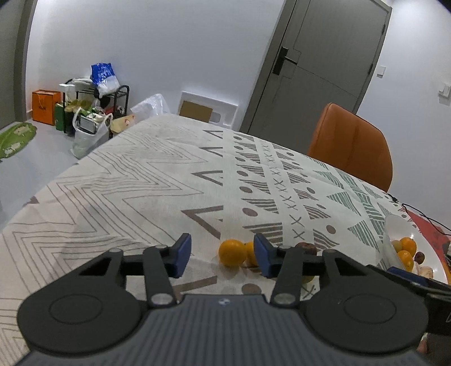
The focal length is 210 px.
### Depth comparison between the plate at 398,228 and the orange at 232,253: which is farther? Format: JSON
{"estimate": "plate"}

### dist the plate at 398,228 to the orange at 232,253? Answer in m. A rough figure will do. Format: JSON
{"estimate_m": 0.35}

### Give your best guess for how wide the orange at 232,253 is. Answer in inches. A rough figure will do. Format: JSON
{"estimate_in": 1}

